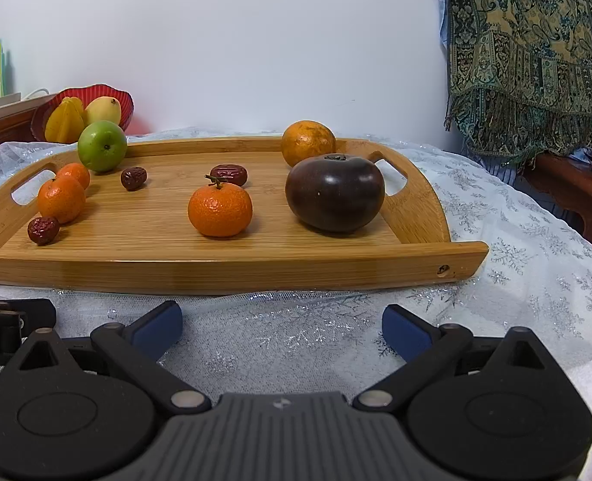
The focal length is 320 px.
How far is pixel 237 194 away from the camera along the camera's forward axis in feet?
0.63

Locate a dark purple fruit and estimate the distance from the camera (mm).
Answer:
[335, 193], 187 mm

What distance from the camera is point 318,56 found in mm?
612

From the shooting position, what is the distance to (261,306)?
158 mm

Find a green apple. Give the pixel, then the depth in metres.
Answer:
(102, 145), 0.281 metres

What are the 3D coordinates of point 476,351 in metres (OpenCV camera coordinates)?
(0.052, 0.032, 0.078)

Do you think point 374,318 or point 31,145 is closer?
point 374,318

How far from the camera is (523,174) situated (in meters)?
0.56

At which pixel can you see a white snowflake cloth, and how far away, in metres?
(546, 257), 0.216 metres

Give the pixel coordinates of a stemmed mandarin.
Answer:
(220, 209)

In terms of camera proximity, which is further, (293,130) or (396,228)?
(293,130)

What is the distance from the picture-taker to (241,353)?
0.14 m

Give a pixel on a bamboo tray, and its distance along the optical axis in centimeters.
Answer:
(209, 267), 15.1 centimeters

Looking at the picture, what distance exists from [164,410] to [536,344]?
95 millimetres

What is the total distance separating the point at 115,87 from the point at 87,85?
3.30 inches

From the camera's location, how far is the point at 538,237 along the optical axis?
248 mm

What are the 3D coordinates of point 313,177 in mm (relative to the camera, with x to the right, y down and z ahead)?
(11, -38, 192)

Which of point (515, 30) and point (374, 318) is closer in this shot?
point (374, 318)

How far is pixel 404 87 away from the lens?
0.65 meters

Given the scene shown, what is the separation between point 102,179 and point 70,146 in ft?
0.63

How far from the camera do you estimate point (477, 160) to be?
22.24 inches

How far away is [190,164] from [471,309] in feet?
0.97

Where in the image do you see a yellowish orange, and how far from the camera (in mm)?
(308, 142), 279 mm
